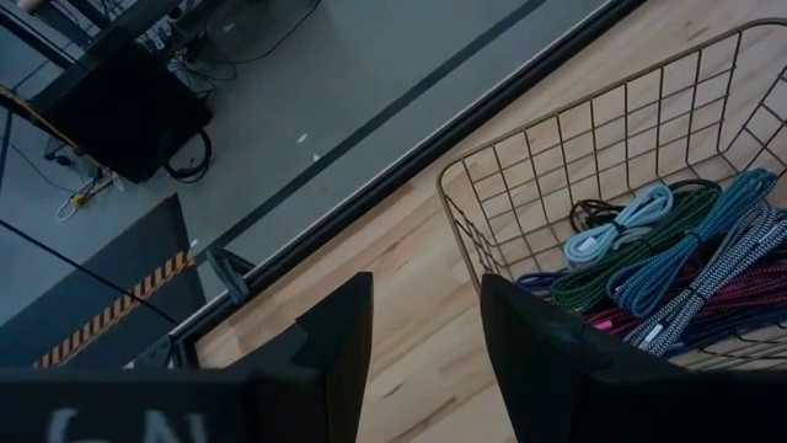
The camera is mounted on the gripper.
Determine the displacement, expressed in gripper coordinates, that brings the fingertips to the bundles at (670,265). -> 21.1 centimetres to the right, 8.3 centimetres down, 19.2 centimetres forward
